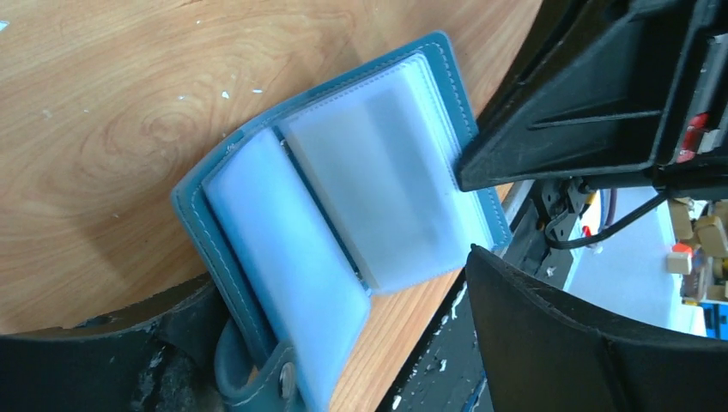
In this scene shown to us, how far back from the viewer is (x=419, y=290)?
0.724 ft

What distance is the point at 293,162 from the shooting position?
0.144m

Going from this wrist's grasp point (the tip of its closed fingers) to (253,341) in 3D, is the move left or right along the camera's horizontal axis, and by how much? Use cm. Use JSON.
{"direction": "left", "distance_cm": 3.3}

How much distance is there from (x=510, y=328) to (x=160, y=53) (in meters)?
0.148

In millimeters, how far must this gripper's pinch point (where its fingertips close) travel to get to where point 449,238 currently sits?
39

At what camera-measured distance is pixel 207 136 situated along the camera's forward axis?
5.59 inches

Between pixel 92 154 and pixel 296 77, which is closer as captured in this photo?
pixel 92 154

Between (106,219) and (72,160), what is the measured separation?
2.1cm

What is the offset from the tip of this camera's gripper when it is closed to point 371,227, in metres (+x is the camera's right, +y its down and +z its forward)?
(0.002, -0.010, 0.009)

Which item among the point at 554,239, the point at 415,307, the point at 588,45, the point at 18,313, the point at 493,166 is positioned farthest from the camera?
the point at 554,239

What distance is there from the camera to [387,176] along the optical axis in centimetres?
15.0

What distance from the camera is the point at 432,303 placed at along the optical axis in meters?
0.228

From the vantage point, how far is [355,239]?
6.30 inches

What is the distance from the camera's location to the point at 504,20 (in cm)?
29.9

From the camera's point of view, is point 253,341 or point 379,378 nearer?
point 253,341

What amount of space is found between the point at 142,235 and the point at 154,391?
0.072 metres

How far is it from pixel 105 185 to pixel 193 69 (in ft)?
0.173

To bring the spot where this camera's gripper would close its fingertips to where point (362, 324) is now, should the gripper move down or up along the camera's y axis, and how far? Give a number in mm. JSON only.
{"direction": "down", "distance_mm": 31}

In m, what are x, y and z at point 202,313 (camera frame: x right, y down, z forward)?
(-0.041, 0.025, 0.090)

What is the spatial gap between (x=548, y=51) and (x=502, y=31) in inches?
6.80

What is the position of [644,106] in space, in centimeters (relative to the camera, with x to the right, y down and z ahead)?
(10.8, -4.1, 14.5)

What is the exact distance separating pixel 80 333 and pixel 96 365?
0.013m

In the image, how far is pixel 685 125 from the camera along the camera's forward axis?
0.141 meters

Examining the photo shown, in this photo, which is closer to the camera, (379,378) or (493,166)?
(493,166)

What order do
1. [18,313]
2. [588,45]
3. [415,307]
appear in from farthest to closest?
[415,307], [588,45], [18,313]

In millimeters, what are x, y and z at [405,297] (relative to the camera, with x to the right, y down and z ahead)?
(20, 50, 213)

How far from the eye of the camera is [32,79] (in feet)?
0.358
